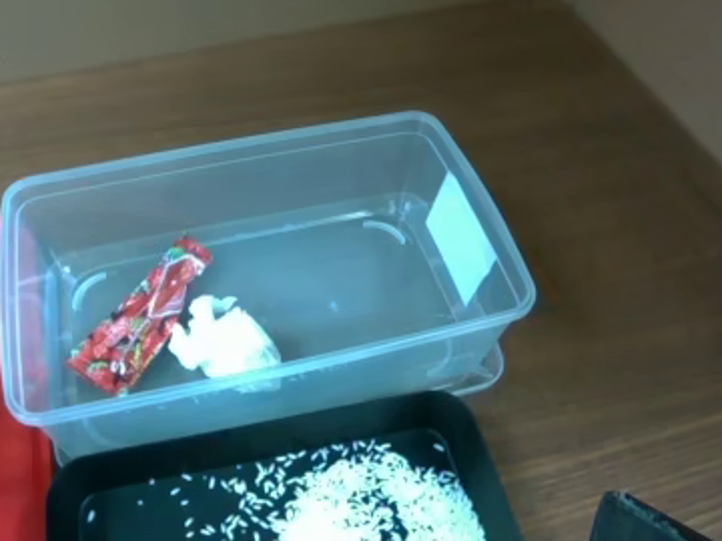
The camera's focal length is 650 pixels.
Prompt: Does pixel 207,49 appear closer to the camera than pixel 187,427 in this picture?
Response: No

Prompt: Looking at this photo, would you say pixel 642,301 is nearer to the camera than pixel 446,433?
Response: No

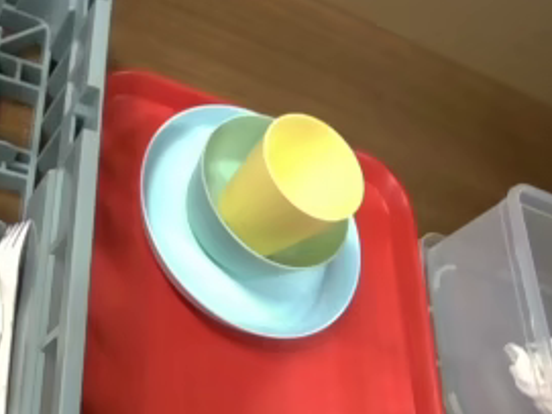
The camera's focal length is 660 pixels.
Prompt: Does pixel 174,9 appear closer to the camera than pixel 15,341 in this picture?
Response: No

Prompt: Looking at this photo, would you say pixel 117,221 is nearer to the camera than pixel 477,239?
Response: Yes

